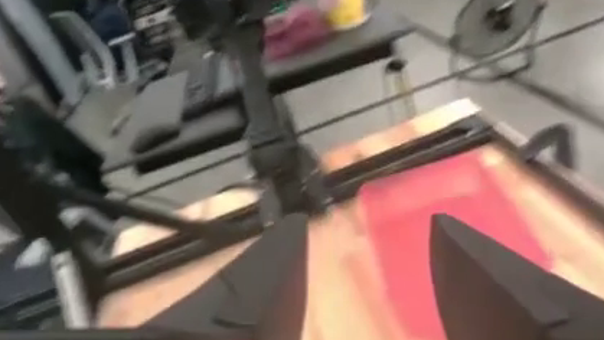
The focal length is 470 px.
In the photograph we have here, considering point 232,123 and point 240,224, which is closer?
point 240,224

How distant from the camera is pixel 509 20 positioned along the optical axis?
2.684 metres

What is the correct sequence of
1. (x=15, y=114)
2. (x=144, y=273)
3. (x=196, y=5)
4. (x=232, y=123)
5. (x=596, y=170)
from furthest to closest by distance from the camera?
(x=596, y=170)
(x=15, y=114)
(x=232, y=123)
(x=144, y=273)
(x=196, y=5)

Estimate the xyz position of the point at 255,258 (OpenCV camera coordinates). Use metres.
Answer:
(-0.008, 0.015, 0.080)

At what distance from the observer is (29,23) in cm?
471.9

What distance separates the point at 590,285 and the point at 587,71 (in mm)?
2510

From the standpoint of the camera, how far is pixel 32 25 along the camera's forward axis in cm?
473.0

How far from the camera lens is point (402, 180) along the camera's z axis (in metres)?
0.720

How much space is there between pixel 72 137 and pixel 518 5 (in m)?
2.486

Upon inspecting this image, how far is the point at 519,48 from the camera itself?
2988 mm

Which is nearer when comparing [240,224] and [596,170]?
[240,224]

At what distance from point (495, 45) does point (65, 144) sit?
239.8 cm

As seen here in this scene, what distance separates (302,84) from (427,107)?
1918 mm

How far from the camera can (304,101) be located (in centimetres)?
341.4

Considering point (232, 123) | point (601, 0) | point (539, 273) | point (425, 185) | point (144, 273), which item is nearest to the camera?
point (539, 273)

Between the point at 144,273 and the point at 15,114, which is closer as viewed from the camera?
the point at 144,273

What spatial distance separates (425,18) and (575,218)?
396.1cm

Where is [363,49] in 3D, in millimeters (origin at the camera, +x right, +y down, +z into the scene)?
(140, -271, 1035)

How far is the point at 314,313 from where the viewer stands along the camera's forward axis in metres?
0.626

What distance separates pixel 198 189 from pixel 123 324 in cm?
212.9

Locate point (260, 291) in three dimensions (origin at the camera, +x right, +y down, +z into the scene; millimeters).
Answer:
(-6, 18, 68)

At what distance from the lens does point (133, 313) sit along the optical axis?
0.746 m

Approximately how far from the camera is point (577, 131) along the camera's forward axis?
83.71 inches
